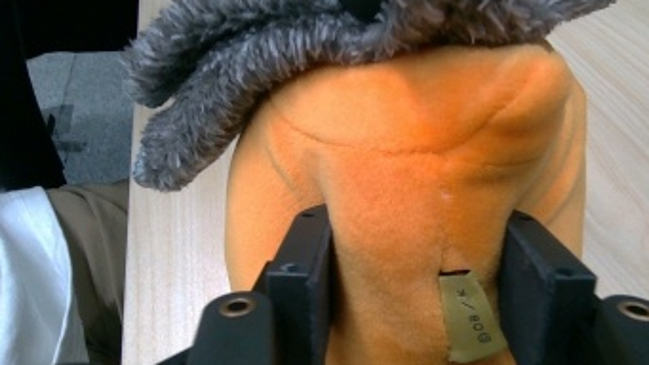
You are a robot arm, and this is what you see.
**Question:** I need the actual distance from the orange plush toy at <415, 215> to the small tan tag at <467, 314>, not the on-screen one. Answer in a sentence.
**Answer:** The direct distance between the orange plush toy at <415, 215> and the small tan tag at <467, 314> works out to 2.2cm.

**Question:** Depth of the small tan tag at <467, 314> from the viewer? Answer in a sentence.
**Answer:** The small tan tag at <467, 314> has a depth from the camera of 8.0cm.

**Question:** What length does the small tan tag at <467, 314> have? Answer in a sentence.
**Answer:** Judging from the image, the small tan tag at <467, 314> is about 1.7cm long.

